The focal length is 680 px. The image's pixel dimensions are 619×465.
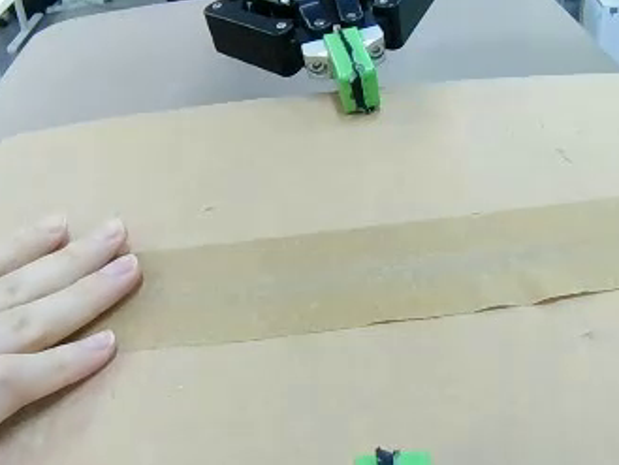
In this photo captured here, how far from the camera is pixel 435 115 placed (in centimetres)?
30.3

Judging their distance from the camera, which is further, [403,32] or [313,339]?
[403,32]

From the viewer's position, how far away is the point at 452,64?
578 millimetres

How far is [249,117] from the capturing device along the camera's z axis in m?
0.314

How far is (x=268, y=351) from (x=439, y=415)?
0.056 m

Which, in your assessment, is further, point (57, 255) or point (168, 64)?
point (168, 64)

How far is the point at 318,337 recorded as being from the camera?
0.206 meters

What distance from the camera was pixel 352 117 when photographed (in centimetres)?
30.7

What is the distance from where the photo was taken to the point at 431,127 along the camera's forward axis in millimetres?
296

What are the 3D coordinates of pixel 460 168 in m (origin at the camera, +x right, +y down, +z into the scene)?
(0.060, -0.026, 0.270)

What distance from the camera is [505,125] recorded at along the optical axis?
292 millimetres

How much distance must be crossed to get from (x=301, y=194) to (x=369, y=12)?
0.122m

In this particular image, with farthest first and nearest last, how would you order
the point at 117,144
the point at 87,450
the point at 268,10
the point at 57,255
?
the point at 268,10 > the point at 117,144 > the point at 57,255 > the point at 87,450

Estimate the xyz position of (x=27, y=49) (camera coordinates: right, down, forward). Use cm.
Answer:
(-31.7, -21.0, 70.6)

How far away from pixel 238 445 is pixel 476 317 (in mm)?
84

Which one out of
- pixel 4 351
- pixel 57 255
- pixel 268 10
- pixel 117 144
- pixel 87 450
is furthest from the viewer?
pixel 268 10

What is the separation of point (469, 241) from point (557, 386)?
0.223 ft

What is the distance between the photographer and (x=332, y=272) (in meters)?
0.229

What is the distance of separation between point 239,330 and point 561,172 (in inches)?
5.68

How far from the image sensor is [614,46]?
182.1 cm

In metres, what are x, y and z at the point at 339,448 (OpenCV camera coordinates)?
(0.008, 0.057, 0.175)

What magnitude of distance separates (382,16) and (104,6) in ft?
12.181

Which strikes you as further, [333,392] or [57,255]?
[57,255]
